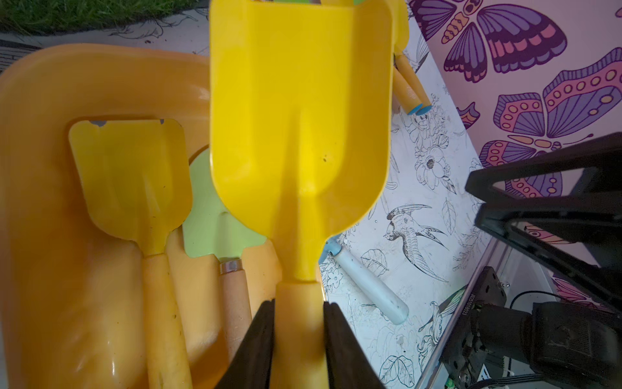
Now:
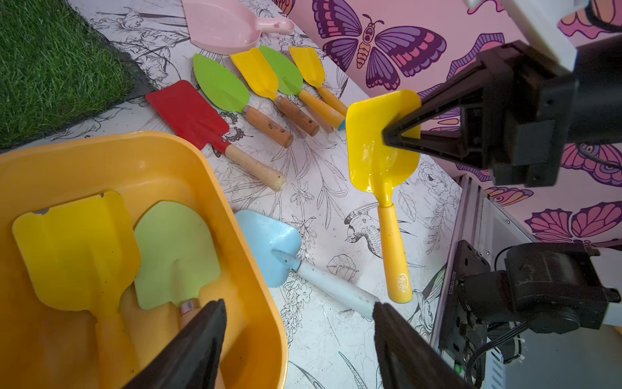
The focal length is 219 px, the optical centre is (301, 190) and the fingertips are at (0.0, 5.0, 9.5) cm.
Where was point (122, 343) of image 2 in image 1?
[167, 286]
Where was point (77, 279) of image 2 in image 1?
[127, 205]
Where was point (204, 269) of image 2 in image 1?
[251, 231]
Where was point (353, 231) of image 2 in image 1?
[393, 228]
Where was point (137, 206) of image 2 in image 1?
[195, 142]
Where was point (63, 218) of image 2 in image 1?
[120, 136]
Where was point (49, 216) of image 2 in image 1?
[106, 129]
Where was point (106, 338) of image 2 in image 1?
[152, 277]
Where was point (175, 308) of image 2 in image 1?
[217, 262]
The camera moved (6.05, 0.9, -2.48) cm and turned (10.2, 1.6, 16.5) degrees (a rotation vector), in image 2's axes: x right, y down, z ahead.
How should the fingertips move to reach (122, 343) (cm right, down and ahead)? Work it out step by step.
In image 1: (167, 286)
Lens distortion: small
With the camera's turn undone = (167, 286) rotated by (-10.2, -1.6, -16.5) degrees = (185, 381)
Parallax in x = 185 − 122 = 63 px
Pixels from centre = 185 − 301 = -116 px
Depth = (focal length × move right − pixels from centre × move ahead) ÷ parallax = (219 × 6.05 − (-116) × (-2.48)) ÷ 63 = (1324.95 − 287.68) ÷ 63 = 1037.27 ÷ 63 = 16.5 cm
Right of the camera ≈ -13.5 cm
Down from the camera ≈ 10.8 cm
From the fingertips = (right, down, depth) − fingertips = (-13.5, 10.8, 16.5) − (0.0, 5.0, 9.5) = (-13.5, 5.8, 7.0) cm
If I closed now, would that point be between the fingertips? no
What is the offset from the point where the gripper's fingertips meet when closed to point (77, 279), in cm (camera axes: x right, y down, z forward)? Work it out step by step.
In image 1: (127, 205)
Lens distortion: small
With the camera's turn undone = (127, 205) rotated by (-10.2, -1.6, -16.5) degrees = (126, 300)
Parallax in x = 126 − 77 = 49 px
Pixels from centre = 126 − 301 = -175 px
Depth = (focal length × move right − pixels from centre × move ahead) ÷ parallax = (219 × 6.05 − (-175) × (-2.48)) ÷ 49 = (1324.95 − 434) ÷ 49 = 890.95 ÷ 49 = 18.2 cm
Right of the camera ≈ -18.6 cm
Down from the camera ≈ 6.9 cm
From the fingertips = (right, down, depth) − fingertips = (-18.6, 6.9, 18.2) − (0.0, 5.0, 9.5) = (-18.6, 1.9, 8.7) cm
If I closed now, would that point be between the fingertips? no
